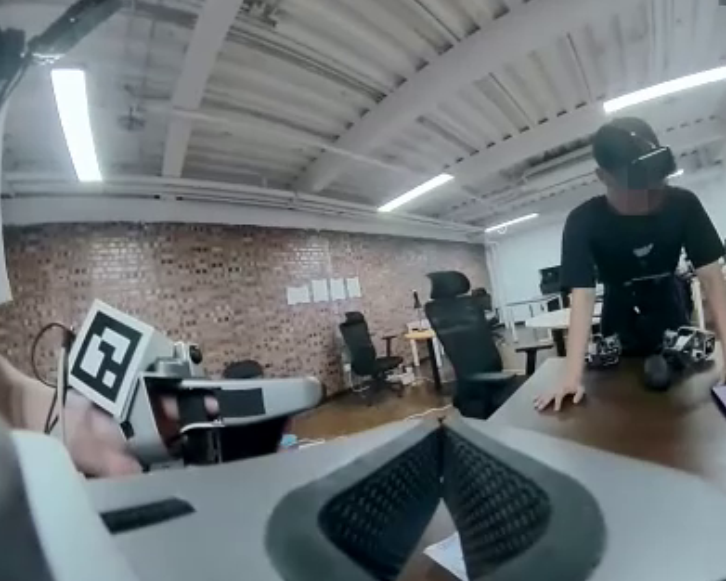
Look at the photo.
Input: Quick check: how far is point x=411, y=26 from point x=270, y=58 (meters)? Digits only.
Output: 1.05
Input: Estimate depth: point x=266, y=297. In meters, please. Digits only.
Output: 3.44
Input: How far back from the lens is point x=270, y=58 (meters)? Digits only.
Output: 1.75
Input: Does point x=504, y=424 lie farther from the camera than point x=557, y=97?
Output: no
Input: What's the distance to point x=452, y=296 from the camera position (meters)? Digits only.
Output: 1.57
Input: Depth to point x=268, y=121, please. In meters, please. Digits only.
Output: 2.49
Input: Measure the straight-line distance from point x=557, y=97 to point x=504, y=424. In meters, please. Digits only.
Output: 3.19
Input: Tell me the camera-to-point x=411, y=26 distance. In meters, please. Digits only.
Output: 1.50
